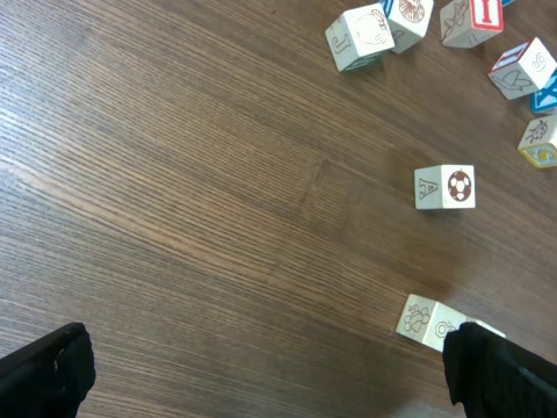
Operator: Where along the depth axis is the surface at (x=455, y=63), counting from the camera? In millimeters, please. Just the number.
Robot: 305
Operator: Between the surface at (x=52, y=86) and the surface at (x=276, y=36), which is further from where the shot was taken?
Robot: surface at (x=276, y=36)
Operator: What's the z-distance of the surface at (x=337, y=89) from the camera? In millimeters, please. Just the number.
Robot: 269
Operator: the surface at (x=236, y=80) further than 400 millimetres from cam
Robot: No
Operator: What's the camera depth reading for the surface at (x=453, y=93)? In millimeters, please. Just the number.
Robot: 303
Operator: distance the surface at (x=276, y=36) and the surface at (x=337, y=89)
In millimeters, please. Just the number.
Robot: 55
